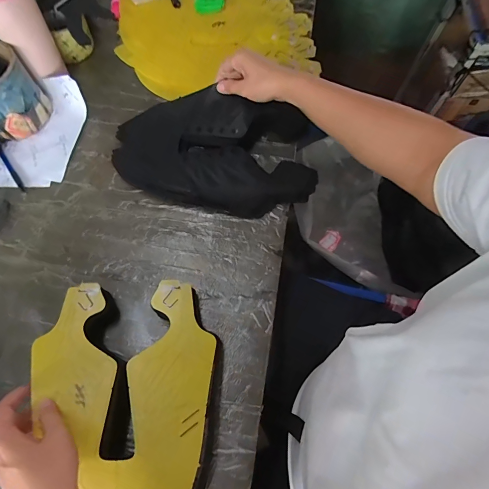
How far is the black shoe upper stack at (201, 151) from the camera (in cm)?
53.2
